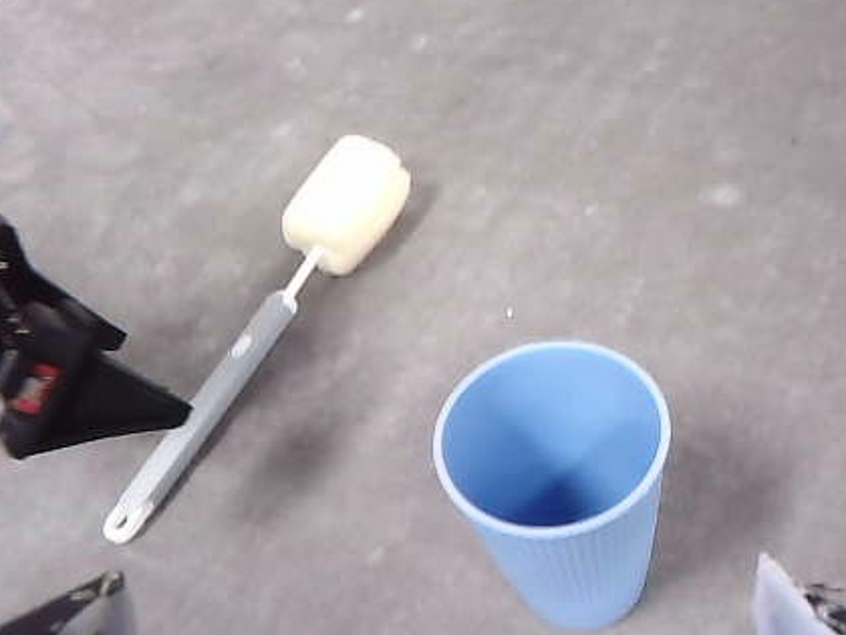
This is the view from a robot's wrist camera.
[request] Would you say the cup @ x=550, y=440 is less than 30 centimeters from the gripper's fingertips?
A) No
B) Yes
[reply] B)
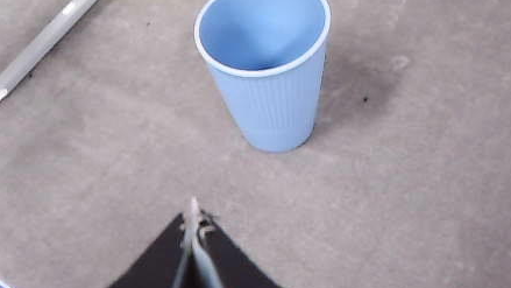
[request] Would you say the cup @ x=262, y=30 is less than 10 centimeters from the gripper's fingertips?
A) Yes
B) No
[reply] B)
